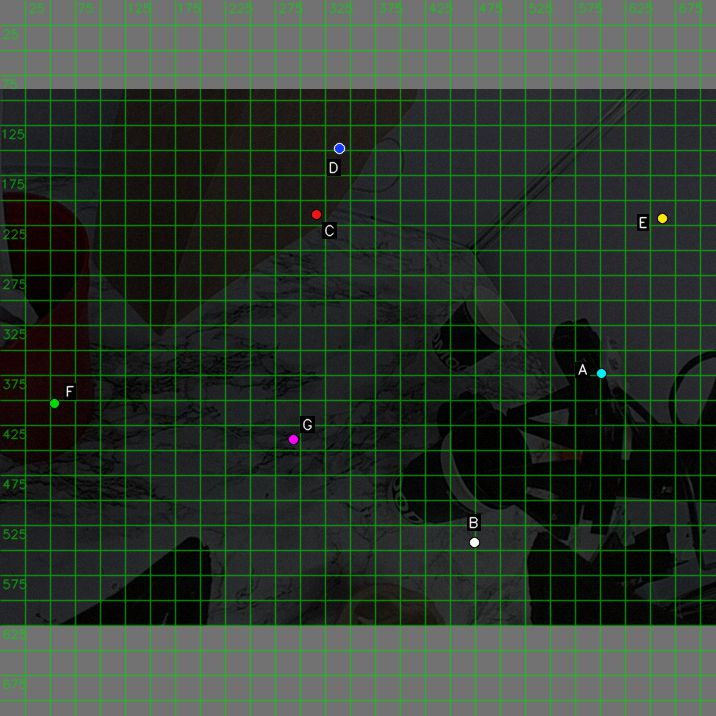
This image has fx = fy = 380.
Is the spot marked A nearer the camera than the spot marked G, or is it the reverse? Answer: The spot marked A
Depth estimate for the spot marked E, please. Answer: 572 millimetres
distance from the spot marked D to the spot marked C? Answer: 149 millimetres
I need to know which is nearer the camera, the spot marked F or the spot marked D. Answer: The spot marked F
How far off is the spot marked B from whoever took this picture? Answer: 387 millimetres
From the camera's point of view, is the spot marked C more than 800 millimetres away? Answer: No
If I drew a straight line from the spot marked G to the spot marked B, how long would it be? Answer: 238 millimetres
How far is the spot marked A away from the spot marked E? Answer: 682 millimetres
